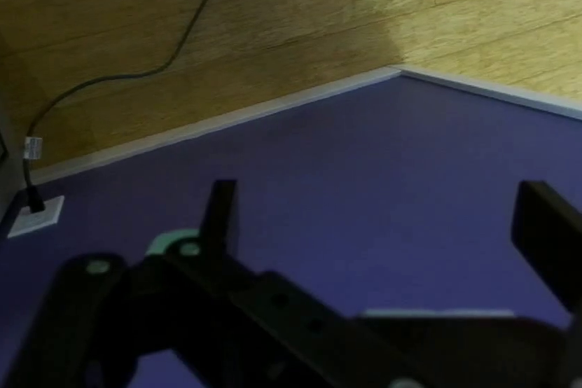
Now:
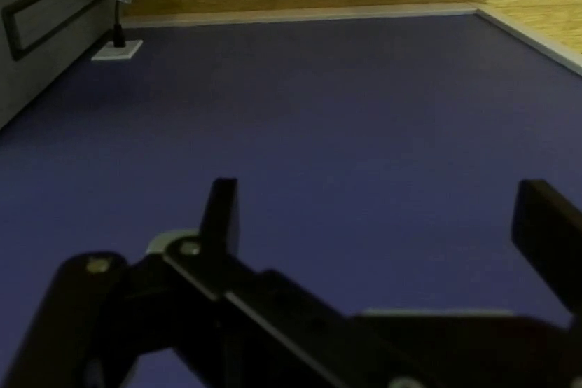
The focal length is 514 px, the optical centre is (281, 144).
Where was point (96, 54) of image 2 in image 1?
[12, 229]
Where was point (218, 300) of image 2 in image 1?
on the gripper
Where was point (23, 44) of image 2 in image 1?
out of view
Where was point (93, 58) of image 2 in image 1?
[10, 235]
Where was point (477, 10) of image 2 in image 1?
[402, 71]
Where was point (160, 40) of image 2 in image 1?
[84, 189]
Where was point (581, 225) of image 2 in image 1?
on the gripper
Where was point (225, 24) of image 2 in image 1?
[151, 150]
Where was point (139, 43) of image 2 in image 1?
[61, 199]
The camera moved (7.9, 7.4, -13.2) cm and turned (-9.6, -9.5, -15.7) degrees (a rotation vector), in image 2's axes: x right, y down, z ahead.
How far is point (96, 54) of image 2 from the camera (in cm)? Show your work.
Same point in image 1: (12, 229)
Lens distortion: small
With the camera's turn undone = (12, 229) rotated by (9.6, 9.5, 15.7) degrees = (112, 81)
Parallax in y = 81 − 54 = 27 px
Pixels from centre = 81 − 144 = -63 px
Depth = (focal length × move down − pixels from centre × move ahead) ÷ parallax = (514 × 7.4 − (-63) × (-13.2)) ÷ 27 = (3803.6 − 831.6) ÷ 27 = 2972 ÷ 27 = 110.1 cm
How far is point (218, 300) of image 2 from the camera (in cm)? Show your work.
Same point in image 1: it moves with the camera, so can't triangulate
Depth by eye ≈ 9.6 cm
